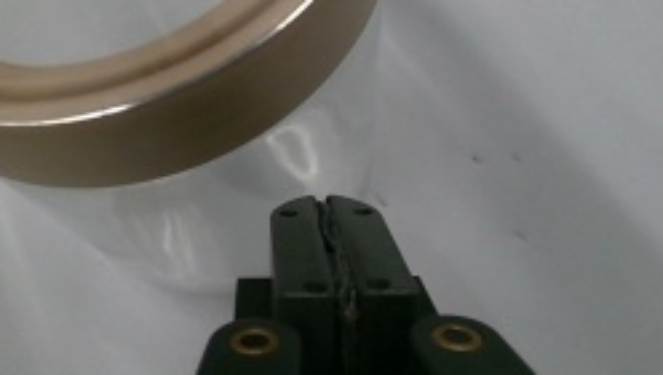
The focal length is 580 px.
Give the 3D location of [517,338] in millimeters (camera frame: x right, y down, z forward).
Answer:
(43, 36, 141)

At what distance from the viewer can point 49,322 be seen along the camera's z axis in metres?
0.146

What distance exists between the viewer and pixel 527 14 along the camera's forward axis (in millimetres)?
173

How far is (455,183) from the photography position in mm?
155

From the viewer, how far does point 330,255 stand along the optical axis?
3.59 inches

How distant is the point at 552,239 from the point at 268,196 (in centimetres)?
7.2

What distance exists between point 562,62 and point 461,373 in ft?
0.409

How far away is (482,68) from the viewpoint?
0.167m

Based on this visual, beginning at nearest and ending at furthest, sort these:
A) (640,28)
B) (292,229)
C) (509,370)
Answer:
(509,370), (292,229), (640,28)

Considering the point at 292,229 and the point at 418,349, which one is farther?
the point at 292,229

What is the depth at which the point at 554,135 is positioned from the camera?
0.522ft

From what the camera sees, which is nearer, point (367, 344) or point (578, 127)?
point (367, 344)

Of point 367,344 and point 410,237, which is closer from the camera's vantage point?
point 367,344

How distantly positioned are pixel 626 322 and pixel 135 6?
164 mm

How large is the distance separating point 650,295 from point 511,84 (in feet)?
0.207

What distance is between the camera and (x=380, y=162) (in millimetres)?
158

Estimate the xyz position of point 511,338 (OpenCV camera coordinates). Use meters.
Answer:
(0.042, 0.036, 0.141)

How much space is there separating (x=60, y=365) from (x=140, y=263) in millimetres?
33

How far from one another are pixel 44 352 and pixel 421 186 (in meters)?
0.108

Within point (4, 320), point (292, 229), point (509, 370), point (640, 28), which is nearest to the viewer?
point (509, 370)

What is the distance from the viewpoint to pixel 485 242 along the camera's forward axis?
149 millimetres

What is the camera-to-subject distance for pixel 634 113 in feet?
0.526

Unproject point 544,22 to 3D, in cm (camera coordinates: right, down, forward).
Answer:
(5.9, -4.6, 17.2)
